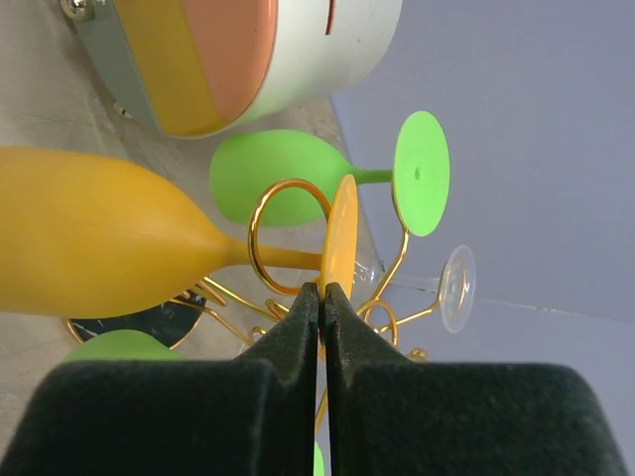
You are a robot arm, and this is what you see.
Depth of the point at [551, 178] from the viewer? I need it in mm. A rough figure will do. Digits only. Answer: 545
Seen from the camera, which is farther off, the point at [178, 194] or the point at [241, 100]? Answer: point at [241, 100]
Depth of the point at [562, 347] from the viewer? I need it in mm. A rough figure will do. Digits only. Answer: 600
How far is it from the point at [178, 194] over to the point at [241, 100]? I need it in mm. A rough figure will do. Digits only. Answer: 113
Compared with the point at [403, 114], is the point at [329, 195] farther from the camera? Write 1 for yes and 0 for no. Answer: 0
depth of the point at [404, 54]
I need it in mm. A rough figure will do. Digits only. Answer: 555
